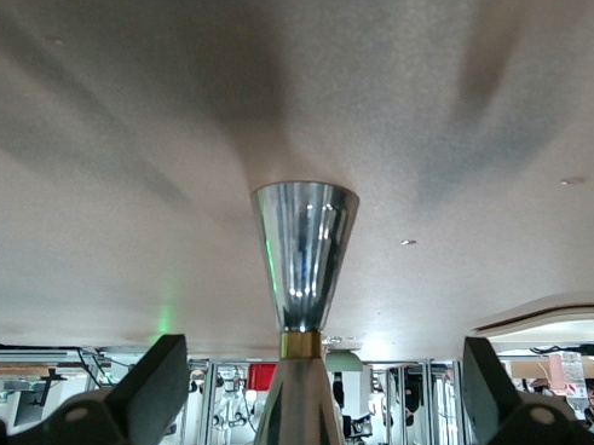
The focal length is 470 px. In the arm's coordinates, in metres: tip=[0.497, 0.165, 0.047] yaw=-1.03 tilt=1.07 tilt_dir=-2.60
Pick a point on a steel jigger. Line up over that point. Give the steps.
Steel jigger: at (304, 255)
Spot straight below the gripper: (325, 323)
Gap right in the picture ≈ -0.006 m
Gap up in the picture ≈ 0.019 m
Picture right, in the arm's axes = (cos(yaw), sin(yaw)) = (cos(-1.03), sin(-1.03)) = (0.515, -0.857)
Picture up, in the arm's axes = (-sin(yaw), cos(yaw)) = (0.857, 0.515)
Move = gap right × picture right + gap up × picture up = -0.006 × (0.515, -0.857) + 0.019 × (0.857, 0.515) = (0.013, 0.015) m
Target = tip + move = (0.497, 0.165) + (0.013, 0.015) = (0.510, 0.180) m
Length of the move = √(0.013² + 0.015²) = 0.01985 m
Already lined up (within 0.02 m)? 0.01985 < 0.02, so yes
